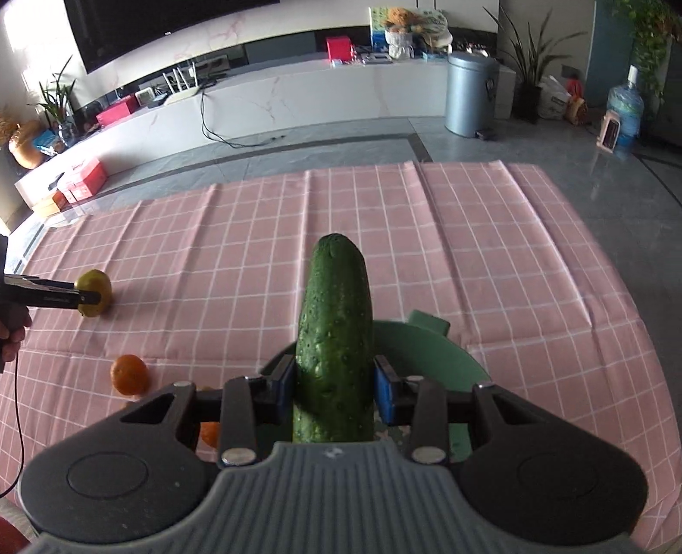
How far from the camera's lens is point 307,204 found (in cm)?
46.1

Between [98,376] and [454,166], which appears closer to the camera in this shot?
[98,376]

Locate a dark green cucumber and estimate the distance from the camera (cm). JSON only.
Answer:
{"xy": [336, 315], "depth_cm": 13.0}

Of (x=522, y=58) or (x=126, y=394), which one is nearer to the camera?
(x=126, y=394)

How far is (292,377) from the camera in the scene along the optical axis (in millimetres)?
119

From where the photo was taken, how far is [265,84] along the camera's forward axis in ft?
4.379

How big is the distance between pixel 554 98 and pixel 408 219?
1.832 metres

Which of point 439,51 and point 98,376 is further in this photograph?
point 439,51

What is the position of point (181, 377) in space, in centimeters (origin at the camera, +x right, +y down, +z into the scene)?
(-17.2, 10.7, 30.6)

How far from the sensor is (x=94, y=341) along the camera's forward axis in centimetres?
34.3

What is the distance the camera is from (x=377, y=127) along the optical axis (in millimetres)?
1457

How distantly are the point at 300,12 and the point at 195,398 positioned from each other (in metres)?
1.812

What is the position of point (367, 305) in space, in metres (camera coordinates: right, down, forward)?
(0.012, 0.012, 0.141)

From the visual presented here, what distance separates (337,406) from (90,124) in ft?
7.930

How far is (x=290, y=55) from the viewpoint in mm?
1463

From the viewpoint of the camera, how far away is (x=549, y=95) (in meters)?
1.390

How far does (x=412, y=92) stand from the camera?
140.4 cm

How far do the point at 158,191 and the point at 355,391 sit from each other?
156.2cm

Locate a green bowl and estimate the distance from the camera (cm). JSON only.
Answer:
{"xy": [448, 354], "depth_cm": 22.7}
